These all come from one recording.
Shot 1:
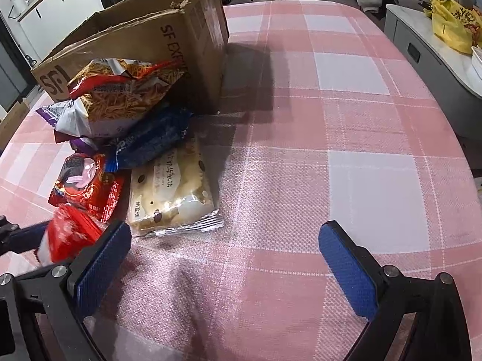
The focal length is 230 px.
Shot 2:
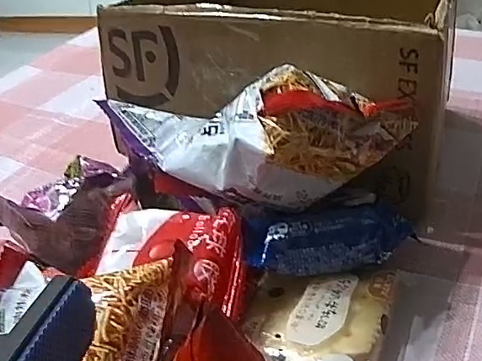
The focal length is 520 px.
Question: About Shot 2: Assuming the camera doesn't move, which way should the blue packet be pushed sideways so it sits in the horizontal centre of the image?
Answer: left

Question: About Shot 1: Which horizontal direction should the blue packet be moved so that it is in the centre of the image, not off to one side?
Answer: right

